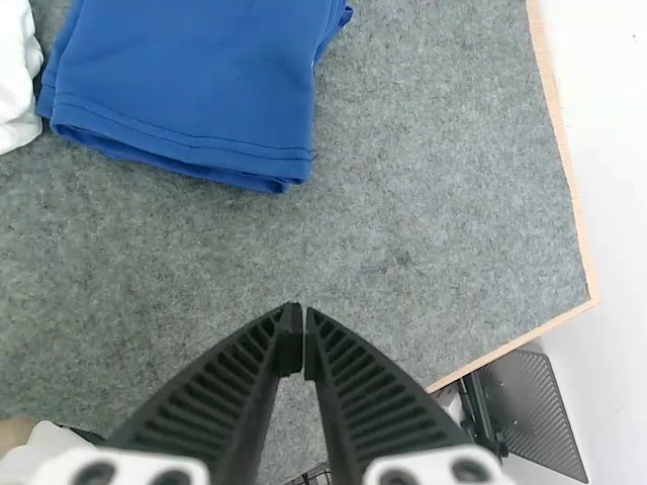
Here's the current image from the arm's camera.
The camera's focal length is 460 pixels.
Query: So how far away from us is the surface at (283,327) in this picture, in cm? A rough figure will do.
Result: Around 12 centimeters
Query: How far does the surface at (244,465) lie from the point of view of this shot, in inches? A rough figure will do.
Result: Around 3 inches
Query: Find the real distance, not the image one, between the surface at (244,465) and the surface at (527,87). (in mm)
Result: Around 406 millimeters
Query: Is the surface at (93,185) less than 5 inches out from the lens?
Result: No
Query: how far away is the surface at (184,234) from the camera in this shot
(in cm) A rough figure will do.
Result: Around 28 centimeters
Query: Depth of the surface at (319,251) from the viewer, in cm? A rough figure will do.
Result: Around 32 centimeters
